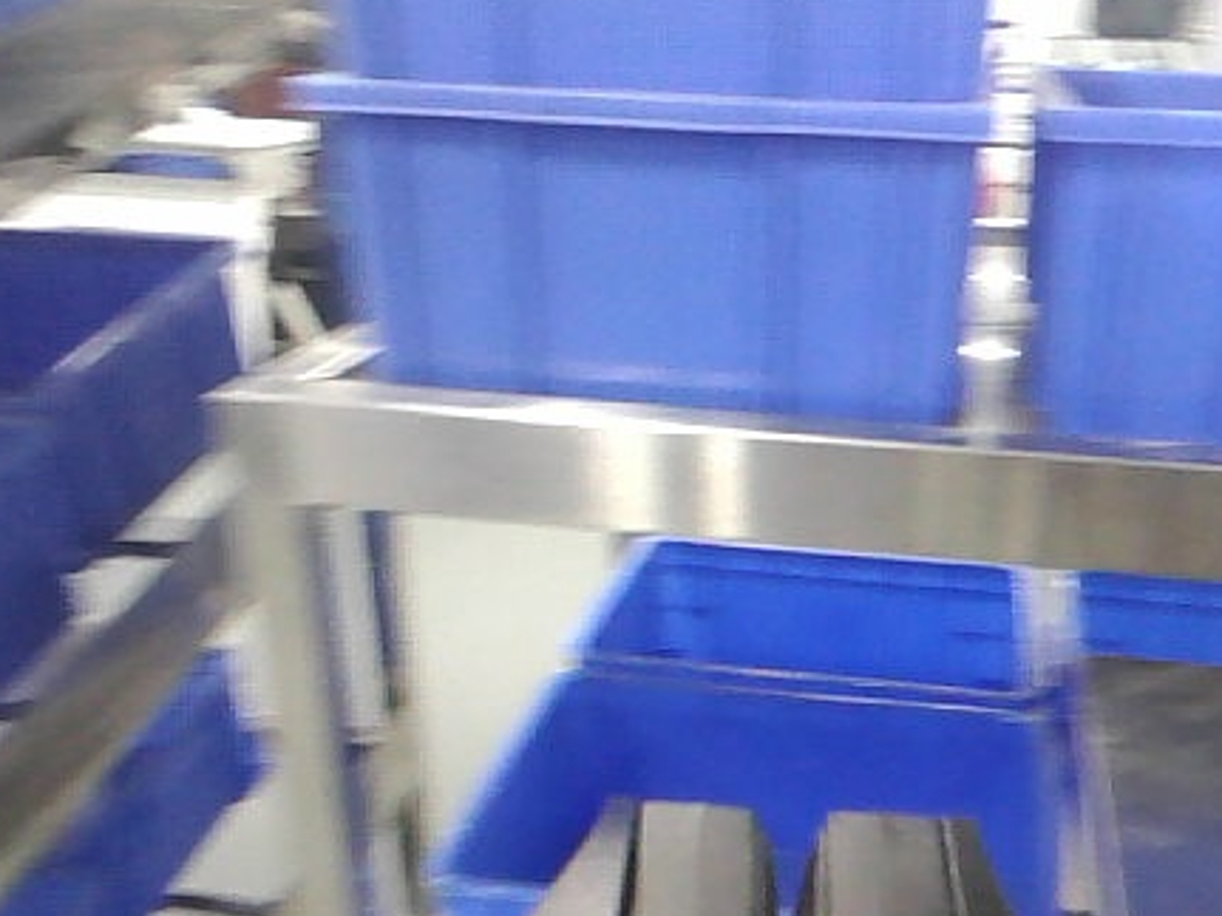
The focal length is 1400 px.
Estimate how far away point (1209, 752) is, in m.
0.63
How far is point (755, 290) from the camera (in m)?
0.72
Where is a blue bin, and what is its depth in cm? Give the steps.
Location: (684, 250)
Edge pixels: (352, 237), (963, 264)
Span in the image = sqrt((963 - 352)**2 + (264 - 237)**2) = 612 px
Actual span ~ 31.4 cm
Distance = focal length * actual span / span in the image = 1400 * 31.4 / 612 = 71.8 cm
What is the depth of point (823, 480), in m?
0.71
